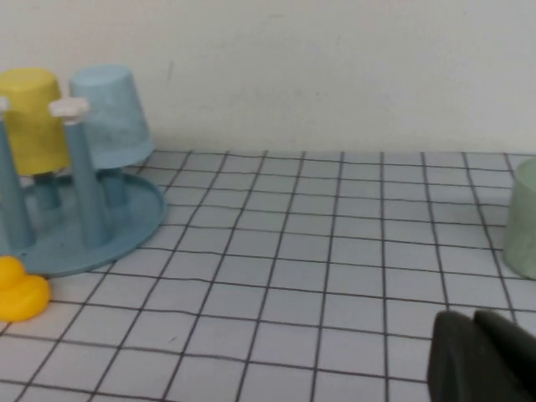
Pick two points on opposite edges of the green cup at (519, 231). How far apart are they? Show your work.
Physical span ≈ 8.4 cm
Endpoints: (519, 165), (519, 274)
Span in pixels = 274 - 165 = 109 px
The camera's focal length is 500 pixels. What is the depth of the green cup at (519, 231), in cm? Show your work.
Depth = focal length × physical span / span in pixels = 500 × 8.4 / 109 = 38.5 cm
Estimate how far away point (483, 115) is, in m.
0.54
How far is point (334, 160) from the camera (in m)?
0.55
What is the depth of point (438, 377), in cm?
10.9
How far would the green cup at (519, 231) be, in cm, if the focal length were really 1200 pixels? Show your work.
Depth = focal length × physical span / span in pixels = 1200 × 8.4 / 109 = 92.5 cm
